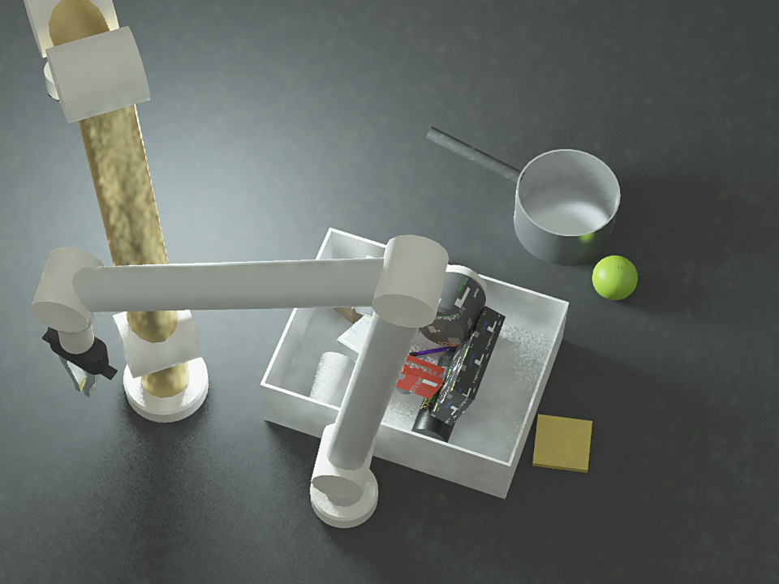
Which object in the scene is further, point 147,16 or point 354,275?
point 147,16

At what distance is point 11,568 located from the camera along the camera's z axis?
288.1 centimetres

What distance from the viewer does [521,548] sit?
2.908 metres

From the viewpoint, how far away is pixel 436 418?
2.947 meters

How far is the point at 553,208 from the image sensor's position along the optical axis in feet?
10.540

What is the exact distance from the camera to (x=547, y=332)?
308.0 cm

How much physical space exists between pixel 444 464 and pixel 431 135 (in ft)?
1.864

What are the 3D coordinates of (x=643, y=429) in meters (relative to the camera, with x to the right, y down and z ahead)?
(0.402, 0.217, 3.012)

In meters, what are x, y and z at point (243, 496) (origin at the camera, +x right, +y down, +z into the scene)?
(-0.226, 0.316, 2.946)

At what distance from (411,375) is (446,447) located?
5.20 inches

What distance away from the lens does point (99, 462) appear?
2.972m

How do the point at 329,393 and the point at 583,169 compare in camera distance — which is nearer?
the point at 329,393

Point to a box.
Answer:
[420, 377]

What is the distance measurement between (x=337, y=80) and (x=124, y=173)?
85.9 cm

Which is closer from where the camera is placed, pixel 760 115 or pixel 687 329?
pixel 687 329

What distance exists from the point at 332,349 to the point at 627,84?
2.419ft

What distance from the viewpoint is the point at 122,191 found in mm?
2580

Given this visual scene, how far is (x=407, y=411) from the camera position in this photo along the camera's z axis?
9.906ft
